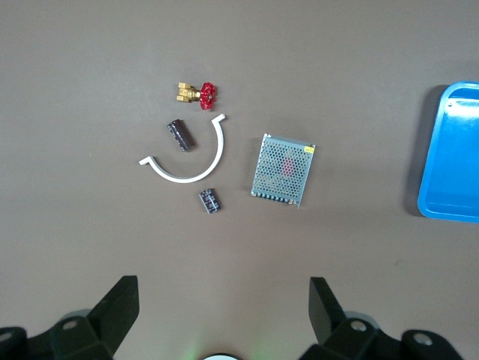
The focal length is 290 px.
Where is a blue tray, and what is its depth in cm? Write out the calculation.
Location: (450, 185)
Edge pixels: (448, 88), (448, 219)
Apparent size = 219 - 88 = 131 px
True size ≈ 25.4 cm
Depth = focal length * true size / apparent size = 290 * 25.4 / 131 = 56.2 cm
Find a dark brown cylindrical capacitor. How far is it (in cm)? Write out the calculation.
Location: (177, 127)
Edge pixels: (173, 121), (191, 148)
Apparent size = sqrt((191 - 173)^2 + (148 - 121)^2) = 32 px
True size ≈ 6.3 cm
Depth = focal length * true size / apparent size = 290 * 6.3 / 32 = 57.1 cm
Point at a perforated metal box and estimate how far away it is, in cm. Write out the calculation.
Location: (285, 159)
Edge pixels: (275, 200), (289, 139)
Apparent size = sqrt((289 - 275)^2 + (200 - 139)^2) = 63 px
True size ≈ 12.3 cm
Depth = focal length * true size / apparent size = 290 * 12.3 / 63 = 56.6 cm
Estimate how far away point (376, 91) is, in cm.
56.7
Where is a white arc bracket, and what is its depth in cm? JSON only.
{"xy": [148, 160], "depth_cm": 59.0}
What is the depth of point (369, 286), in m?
0.645
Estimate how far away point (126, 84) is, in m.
0.585
